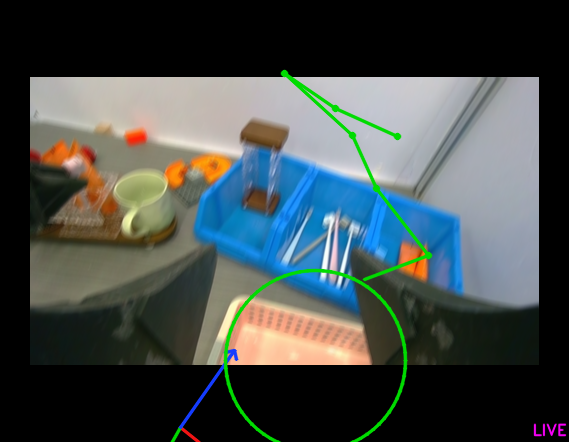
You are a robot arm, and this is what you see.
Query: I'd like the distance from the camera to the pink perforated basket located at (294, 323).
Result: 38.9 centimetres
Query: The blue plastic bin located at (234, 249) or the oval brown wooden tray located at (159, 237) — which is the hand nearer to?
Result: the blue plastic bin
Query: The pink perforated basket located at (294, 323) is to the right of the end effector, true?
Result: yes
